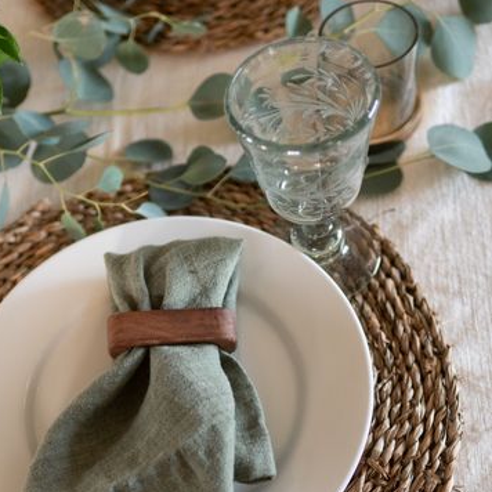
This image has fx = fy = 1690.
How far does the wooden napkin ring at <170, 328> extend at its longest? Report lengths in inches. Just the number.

3.1

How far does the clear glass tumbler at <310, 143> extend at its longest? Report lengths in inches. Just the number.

6.6

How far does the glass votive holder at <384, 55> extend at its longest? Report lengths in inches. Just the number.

3.8

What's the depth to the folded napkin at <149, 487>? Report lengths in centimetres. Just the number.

98.4

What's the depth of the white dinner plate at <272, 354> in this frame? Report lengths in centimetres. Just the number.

107.4

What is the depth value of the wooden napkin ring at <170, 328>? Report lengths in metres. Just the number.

1.037

